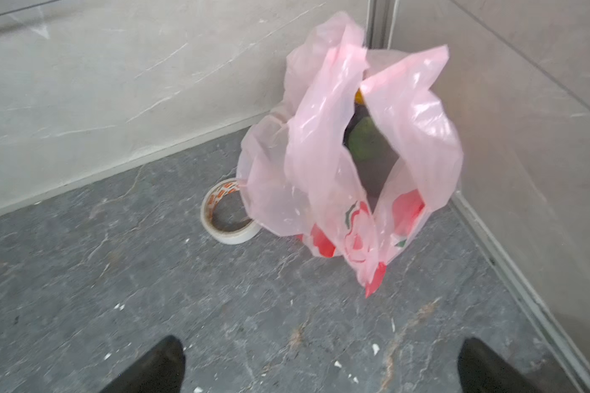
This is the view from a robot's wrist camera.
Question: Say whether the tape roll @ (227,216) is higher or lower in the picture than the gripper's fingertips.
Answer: The tape roll @ (227,216) is higher in the picture.

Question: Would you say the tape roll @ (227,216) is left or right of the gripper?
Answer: The lateral correction needed for the tape roll @ (227,216) is to the left.

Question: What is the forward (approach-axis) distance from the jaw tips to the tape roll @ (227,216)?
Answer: The along-axis distance from the fingertips to the tape roll @ (227,216) works out to 304 mm.

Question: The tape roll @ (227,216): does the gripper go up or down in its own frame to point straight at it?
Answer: To aim directly at the tape roll @ (227,216), the end effector must shift, in its own frame, down.

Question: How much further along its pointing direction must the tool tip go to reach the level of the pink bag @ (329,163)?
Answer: Only counting the approach direction, the pink bag @ (329,163) is forward of the fingertip plane by 131 mm.

